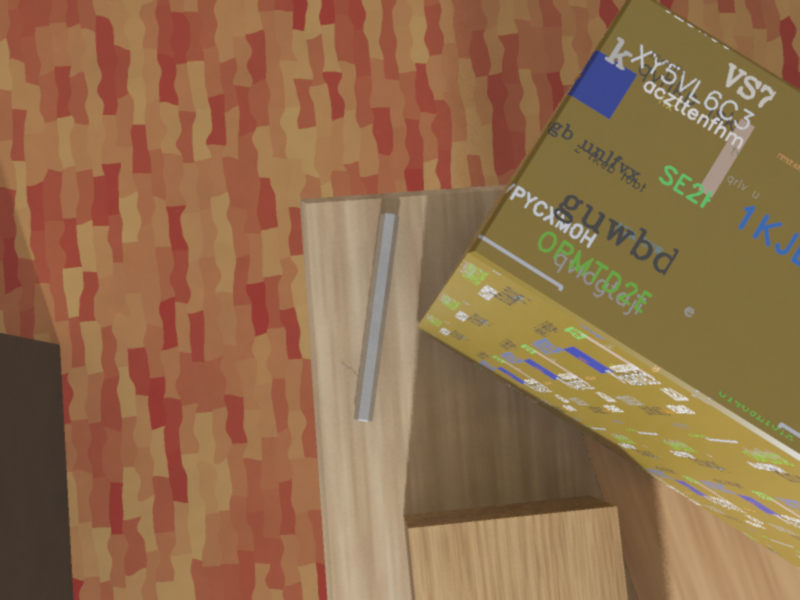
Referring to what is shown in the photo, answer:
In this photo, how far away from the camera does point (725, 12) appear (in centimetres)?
124.9

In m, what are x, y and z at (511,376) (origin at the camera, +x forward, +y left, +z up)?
(0.373, -0.033, -0.023)

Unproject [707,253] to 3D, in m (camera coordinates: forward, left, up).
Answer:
(0.210, -0.052, 0.008)

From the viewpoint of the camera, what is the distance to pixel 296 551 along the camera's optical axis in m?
1.192

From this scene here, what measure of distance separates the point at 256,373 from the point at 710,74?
101.7 cm

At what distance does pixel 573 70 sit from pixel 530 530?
3.061 feet

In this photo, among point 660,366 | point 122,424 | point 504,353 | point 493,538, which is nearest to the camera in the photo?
point 660,366

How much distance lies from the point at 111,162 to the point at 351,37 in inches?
10.50

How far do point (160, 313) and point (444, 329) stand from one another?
0.883m

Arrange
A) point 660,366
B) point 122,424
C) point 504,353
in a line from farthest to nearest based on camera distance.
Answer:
1. point 122,424
2. point 504,353
3. point 660,366

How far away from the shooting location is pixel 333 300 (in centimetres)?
41.4

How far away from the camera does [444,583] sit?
0.363 m

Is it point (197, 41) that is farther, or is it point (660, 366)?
point (197, 41)

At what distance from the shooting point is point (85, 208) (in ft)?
3.981

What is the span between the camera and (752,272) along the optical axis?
0.210 metres

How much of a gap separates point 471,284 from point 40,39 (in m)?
1.082

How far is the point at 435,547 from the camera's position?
1.194ft

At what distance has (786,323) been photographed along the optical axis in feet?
0.686

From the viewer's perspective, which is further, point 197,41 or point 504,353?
point 197,41

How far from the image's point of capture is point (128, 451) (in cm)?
119.5

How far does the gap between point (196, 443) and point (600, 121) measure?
102.7cm

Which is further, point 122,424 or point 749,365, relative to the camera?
point 122,424

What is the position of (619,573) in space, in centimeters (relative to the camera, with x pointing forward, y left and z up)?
(36.5, -6.4, -8.0)
